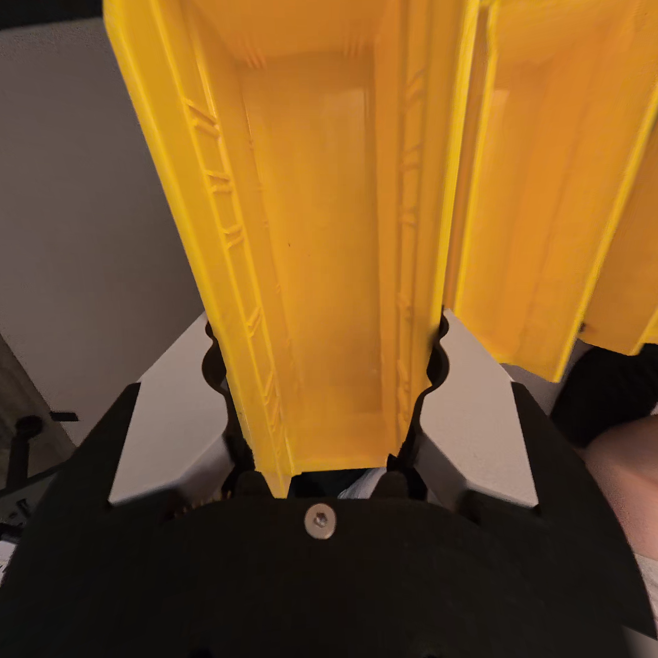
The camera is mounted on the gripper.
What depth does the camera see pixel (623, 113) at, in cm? 19.2 centimeters
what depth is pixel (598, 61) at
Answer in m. 0.207 meters
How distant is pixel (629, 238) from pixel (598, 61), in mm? 169 millimeters
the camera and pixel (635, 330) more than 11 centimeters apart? Yes
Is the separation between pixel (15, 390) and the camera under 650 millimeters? No
